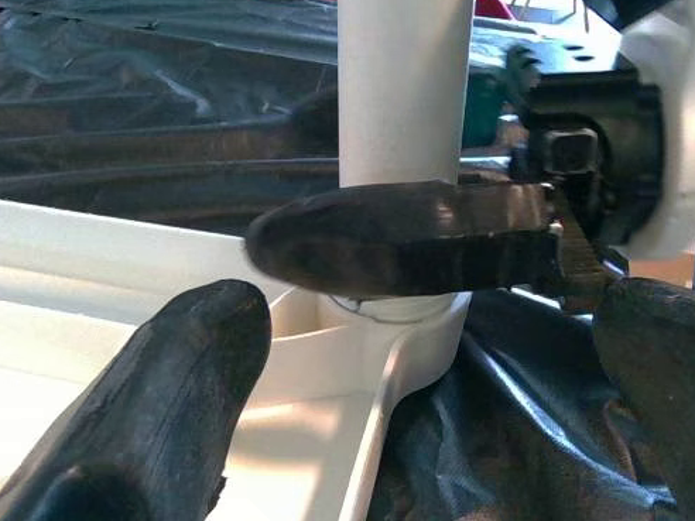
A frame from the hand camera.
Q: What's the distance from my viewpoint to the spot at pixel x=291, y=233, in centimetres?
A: 12.9 cm.
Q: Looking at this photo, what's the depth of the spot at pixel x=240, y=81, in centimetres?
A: 38.2 cm.
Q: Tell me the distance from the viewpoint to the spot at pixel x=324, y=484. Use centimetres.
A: 16.1 cm.
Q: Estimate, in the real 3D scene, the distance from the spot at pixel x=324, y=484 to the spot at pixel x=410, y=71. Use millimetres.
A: 113 mm.
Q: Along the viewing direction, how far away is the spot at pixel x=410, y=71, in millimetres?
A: 133 mm.
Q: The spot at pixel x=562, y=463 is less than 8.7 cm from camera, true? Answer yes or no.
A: No.
